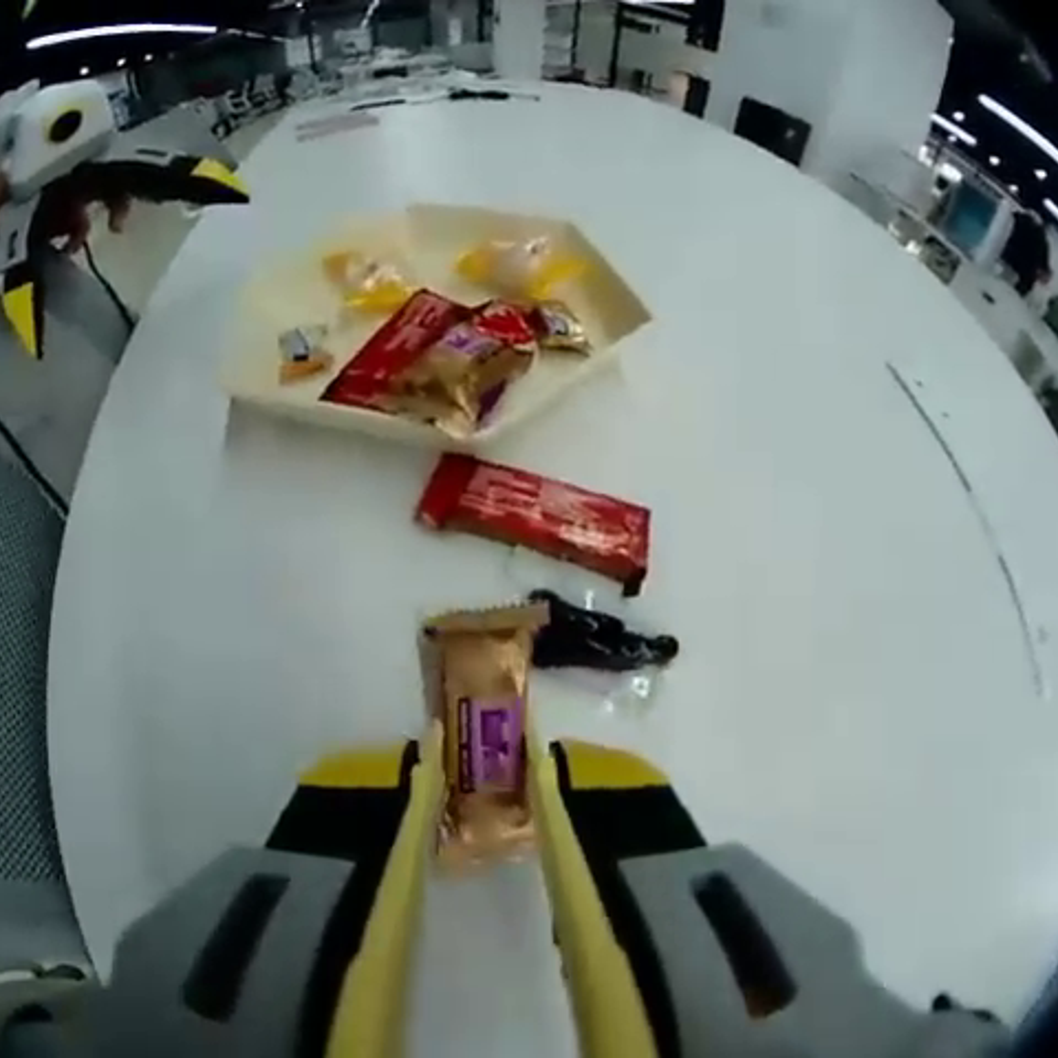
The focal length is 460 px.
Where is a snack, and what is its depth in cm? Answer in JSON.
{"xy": [505, 505], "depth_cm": 16.5}
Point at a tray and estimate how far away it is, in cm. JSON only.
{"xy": [289, 292], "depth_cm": 22.9}
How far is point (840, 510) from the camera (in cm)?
18.5
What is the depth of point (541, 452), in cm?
19.4
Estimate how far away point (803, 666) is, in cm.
15.0
